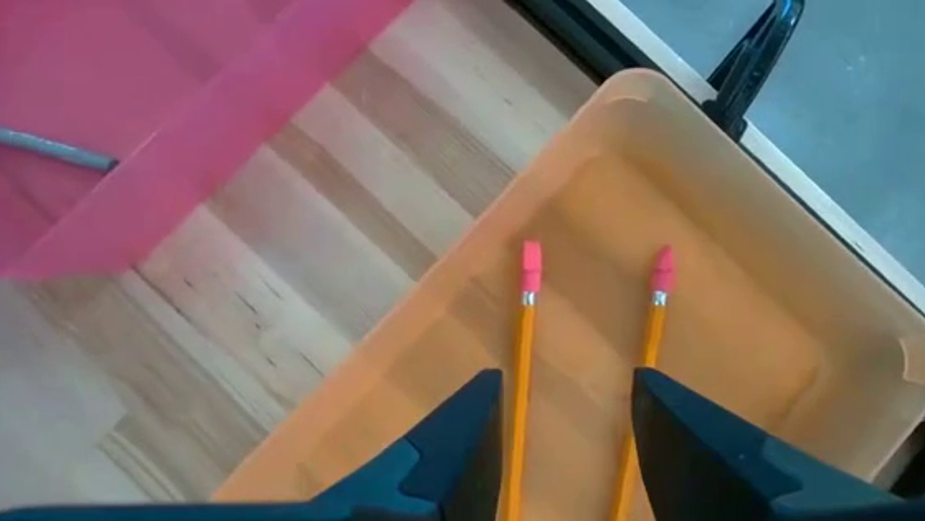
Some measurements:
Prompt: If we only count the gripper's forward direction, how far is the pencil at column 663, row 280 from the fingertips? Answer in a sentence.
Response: Projected onto the approach axis, the distance from the fingertips to the pencil at column 663, row 280 comes to 16.0 centimeters.

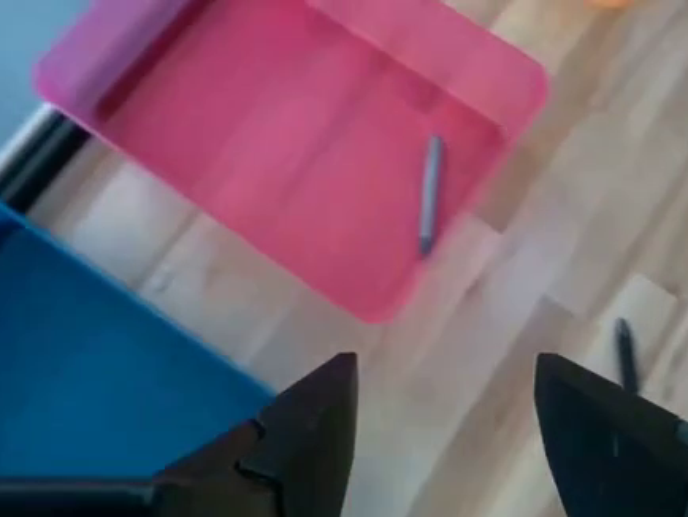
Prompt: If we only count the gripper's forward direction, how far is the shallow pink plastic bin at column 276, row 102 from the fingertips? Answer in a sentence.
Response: Projected onto the approach axis, the distance from the fingertips to the shallow pink plastic bin at column 276, row 102 comes to 29.0 centimeters.

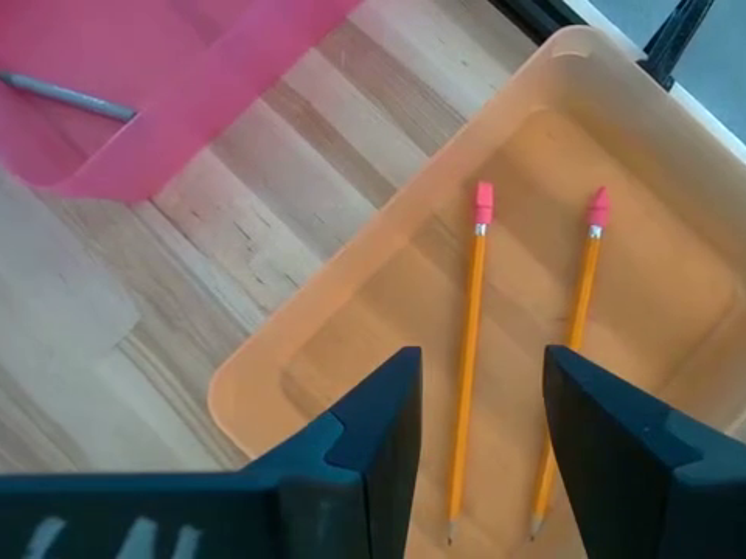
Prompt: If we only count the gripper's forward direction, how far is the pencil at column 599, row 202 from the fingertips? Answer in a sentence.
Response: Projected onto the approach axis, the distance from the fingertips to the pencil at column 599, row 202 comes to 19.2 centimeters.

